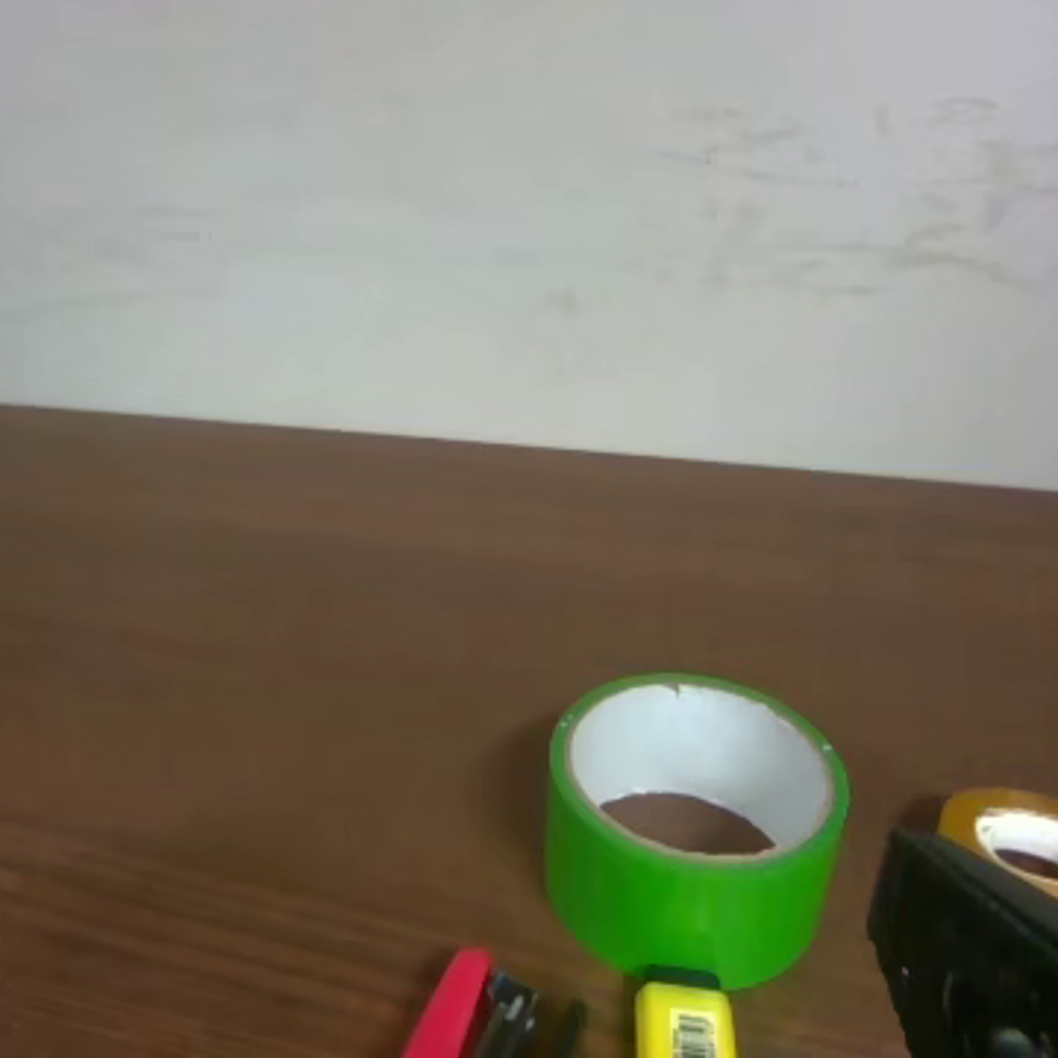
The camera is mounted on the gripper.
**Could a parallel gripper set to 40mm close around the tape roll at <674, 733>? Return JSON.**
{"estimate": false}

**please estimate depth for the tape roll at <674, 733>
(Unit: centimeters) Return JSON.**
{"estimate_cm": 33.2}

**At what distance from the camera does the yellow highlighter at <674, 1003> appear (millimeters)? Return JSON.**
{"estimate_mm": 258}

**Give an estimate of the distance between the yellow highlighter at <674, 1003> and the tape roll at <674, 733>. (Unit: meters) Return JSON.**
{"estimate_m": 0.096}

